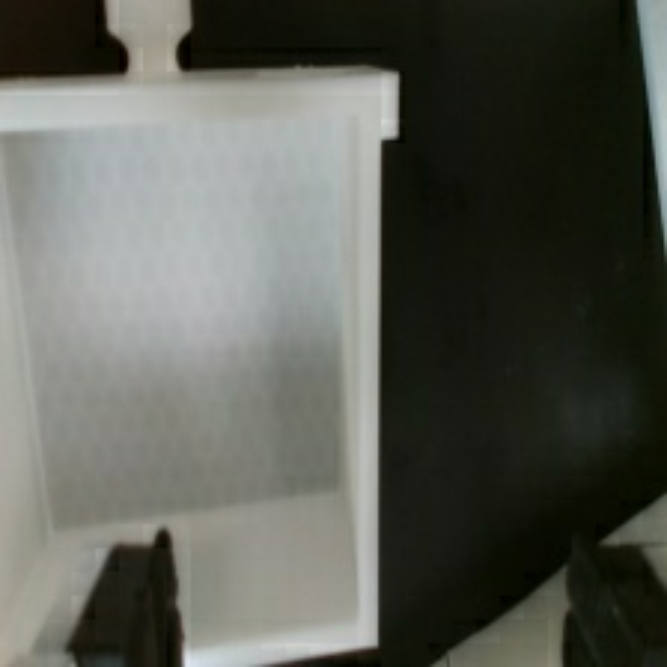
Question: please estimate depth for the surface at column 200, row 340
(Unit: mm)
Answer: 148 mm

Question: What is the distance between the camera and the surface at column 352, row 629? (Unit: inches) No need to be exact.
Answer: 5 in

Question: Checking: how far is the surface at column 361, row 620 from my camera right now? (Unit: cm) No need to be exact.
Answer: 12 cm

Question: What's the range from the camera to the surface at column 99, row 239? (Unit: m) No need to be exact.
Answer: 0.14 m

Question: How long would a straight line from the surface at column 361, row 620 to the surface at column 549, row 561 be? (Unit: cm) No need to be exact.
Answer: 10 cm

